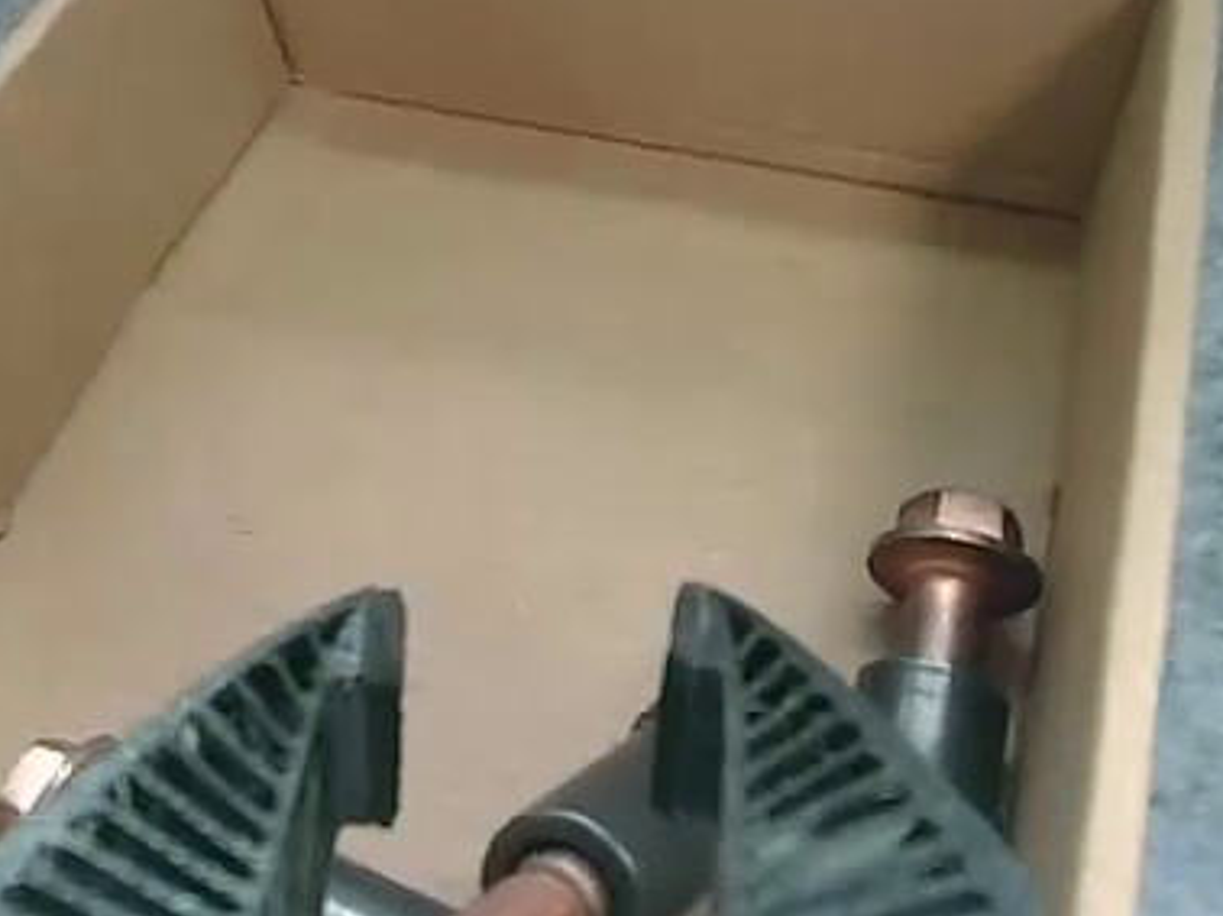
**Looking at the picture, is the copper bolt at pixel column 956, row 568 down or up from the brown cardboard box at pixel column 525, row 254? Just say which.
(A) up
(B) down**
(B)

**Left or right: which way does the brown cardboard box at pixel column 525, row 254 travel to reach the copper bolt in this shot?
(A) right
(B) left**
(A)

